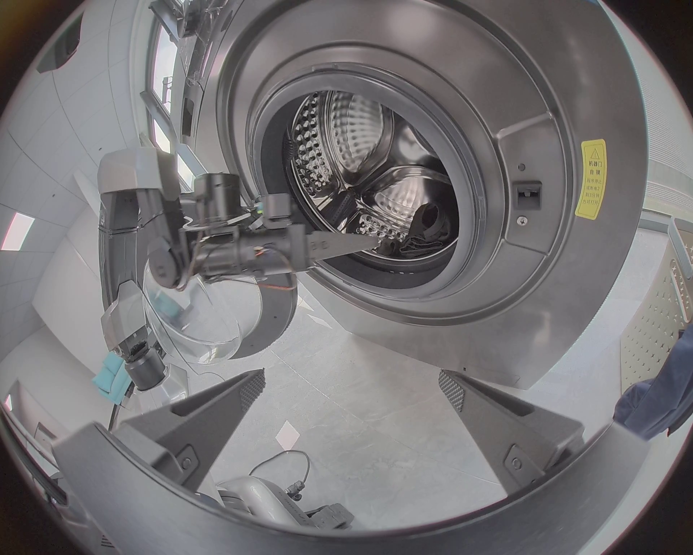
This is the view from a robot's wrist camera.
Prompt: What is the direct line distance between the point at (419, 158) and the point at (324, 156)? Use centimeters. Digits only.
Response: 27.3

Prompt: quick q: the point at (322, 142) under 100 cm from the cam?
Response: Yep

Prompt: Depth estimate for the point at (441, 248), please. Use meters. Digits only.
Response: 0.273

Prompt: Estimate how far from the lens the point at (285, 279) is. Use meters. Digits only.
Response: 0.393

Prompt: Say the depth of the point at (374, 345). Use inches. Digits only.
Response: 23.7

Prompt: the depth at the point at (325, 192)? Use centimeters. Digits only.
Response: 52.8

